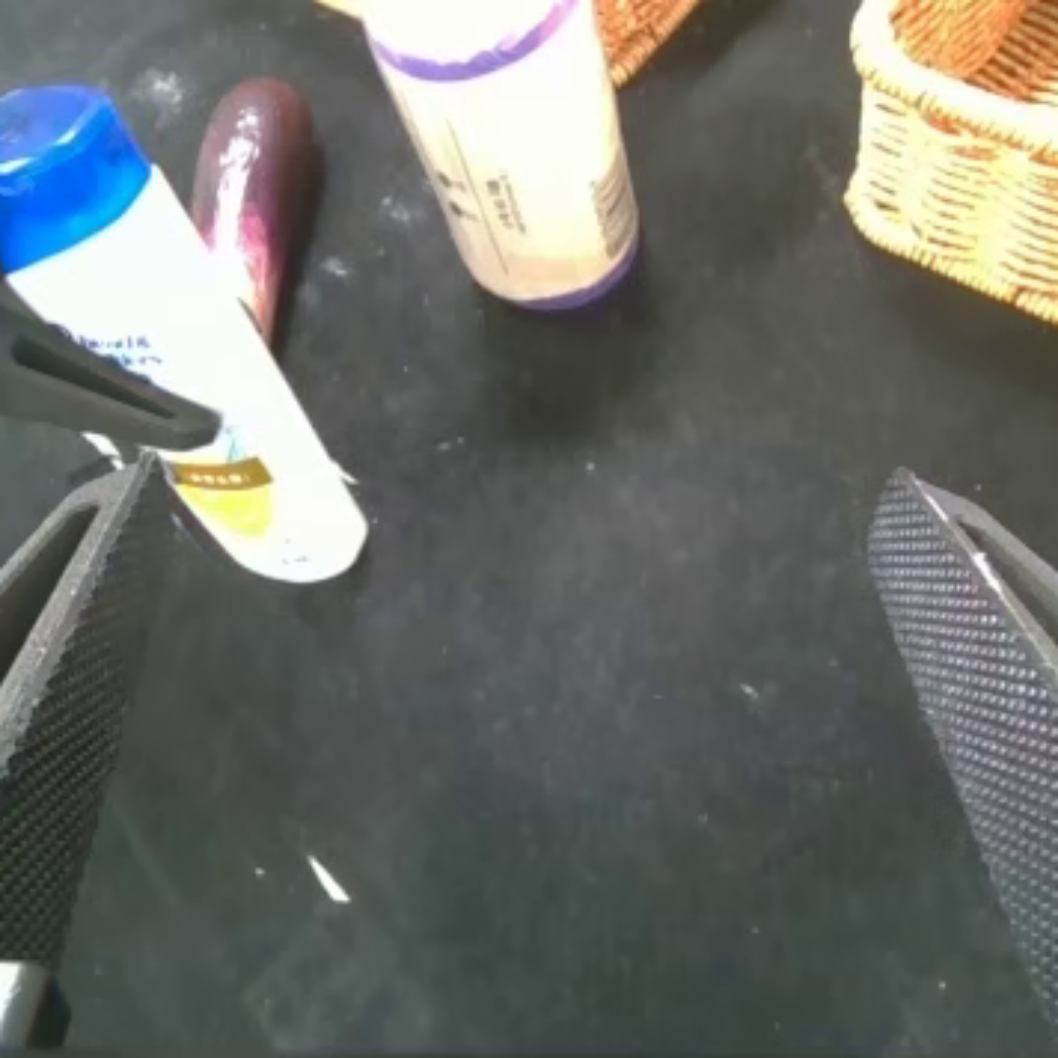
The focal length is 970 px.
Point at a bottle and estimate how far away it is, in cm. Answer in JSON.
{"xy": [491, 63], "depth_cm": 25.7}
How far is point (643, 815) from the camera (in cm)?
26.9
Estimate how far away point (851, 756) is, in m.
0.257
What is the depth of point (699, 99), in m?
0.366
